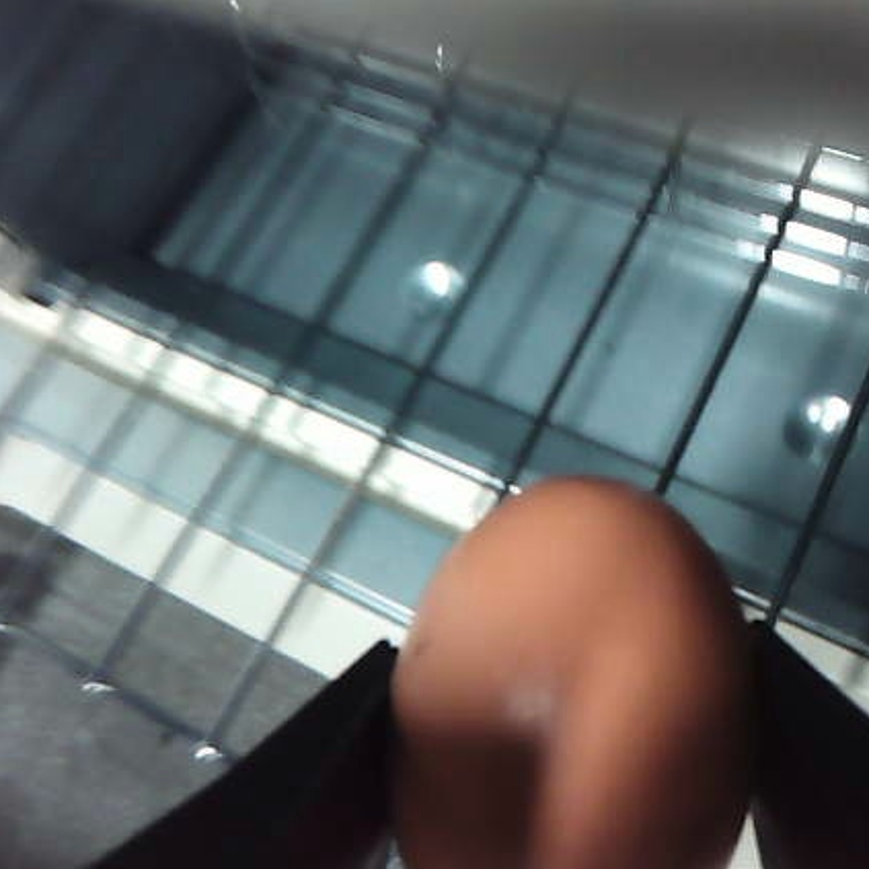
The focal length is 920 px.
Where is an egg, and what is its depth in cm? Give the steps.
Location: (572, 683)
Endpoints: (393, 705), (748, 705)
Span in the image = 748 - 393 = 355 px
True span: about 3.8 cm
Distance from the camera = focal length * true span / span in the image = 920 * 3.8 / 355 = 9.8 cm
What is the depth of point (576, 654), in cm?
9.3
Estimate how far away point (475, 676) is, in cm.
9.5
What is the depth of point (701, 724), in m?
0.09
